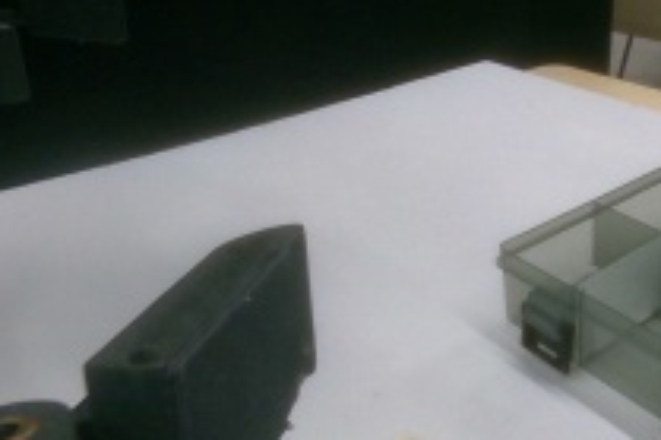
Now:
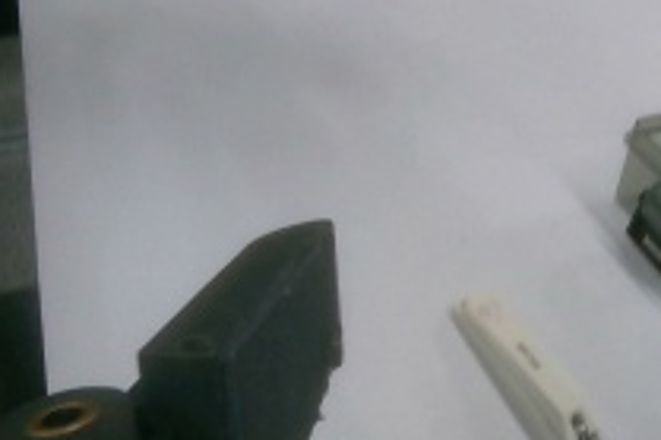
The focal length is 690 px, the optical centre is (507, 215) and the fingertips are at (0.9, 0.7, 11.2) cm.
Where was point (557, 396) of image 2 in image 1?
out of view
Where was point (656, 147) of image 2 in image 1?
[524, 262]
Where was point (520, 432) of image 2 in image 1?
out of view
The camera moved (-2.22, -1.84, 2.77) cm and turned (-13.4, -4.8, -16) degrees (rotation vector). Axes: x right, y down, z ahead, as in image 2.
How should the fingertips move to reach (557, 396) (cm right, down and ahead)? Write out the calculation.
In image 1: out of view, so can't triangulate
Depth by eye ≈ 20.5 cm
Right of the camera = (x − centre x) × depth ÷ focal length = (557 − 507) × 20.5 ÷ 690 = 1.5 cm
Down from the camera = (y − centre y) × depth ÷ focal length = (396 − 215) × 20.5 ÷ 690 = 5.4 cm
Offset = (right, down, depth) − fingertips = (1.5, 5.4, 20.5) − (0.9, 0.7, 11.2) = (0.6, 4.7, 9.3) cm
If I closed now, would that point be between the fingertips? no
